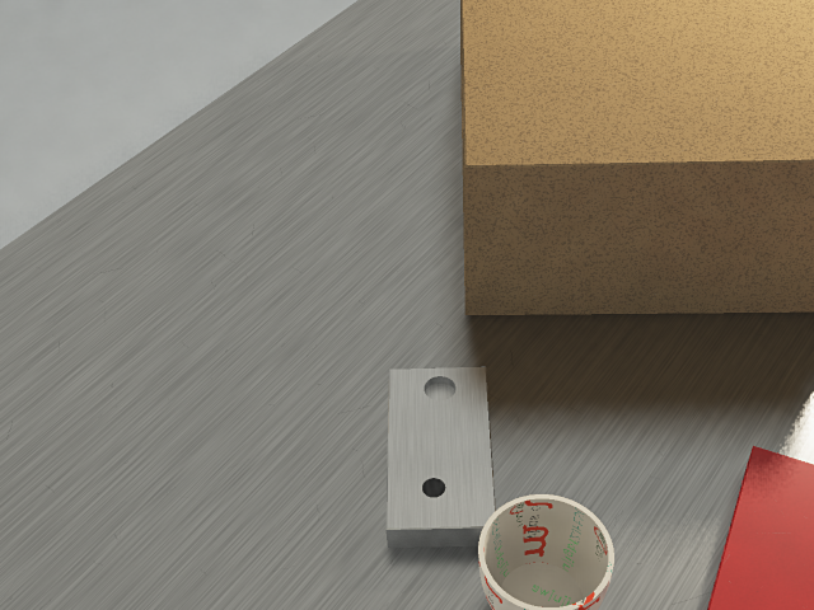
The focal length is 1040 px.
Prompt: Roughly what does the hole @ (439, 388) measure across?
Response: About 15 mm.

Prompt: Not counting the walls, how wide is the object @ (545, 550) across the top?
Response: About 46 mm.

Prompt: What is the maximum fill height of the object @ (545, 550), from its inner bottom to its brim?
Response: About 36 mm.

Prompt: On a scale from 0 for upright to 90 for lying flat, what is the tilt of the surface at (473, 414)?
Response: About 90°.

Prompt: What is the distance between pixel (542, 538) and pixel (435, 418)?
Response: About 76 mm.

